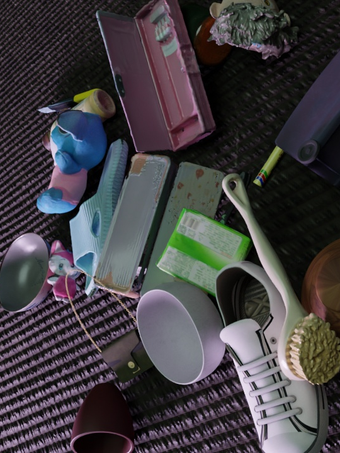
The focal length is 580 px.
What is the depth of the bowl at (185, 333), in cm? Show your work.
Edge pixels: (180, 282), (180, 384)
Physical size: about 13.5 cm
Apparent size = 384 - 282 = 102 px
Depth = focal length * physical size / apparent size = 580 * 13.5 / 102 = 76.8 cm
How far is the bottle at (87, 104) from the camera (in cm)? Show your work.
Edge pixels: (41, 140), (113, 101)
Physical size: about 15.6 cm
Apparent size = sqrt((113 - 41)^2 + (140 - 101)^2) = 82 px
Depth = focal length * physical size / apparent size = 580 * 15.6 / 82 = 110.3 cm
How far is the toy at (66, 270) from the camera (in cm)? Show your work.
Edge pixels: (60, 241), (57, 301)
Physical size: about 10.1 cm
Apparent size = sqrt((60 - 57)^2 + (301 - 241)^2) = 60 px
Depth = focal length * physical size / apparent size = 580 * 10.1 / 60 = 97.6 cm
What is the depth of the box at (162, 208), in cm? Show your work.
Edge pixels: (167, 156), (122, 295)
Physical size: about 21.4 cm
Apparent size = sqrt((167 - 122)^2 + (295 - 156)^2) = 146 px
Depth = focal length * physical size / apparent size = 580 * 21.4 / 146 = 85.0 cm
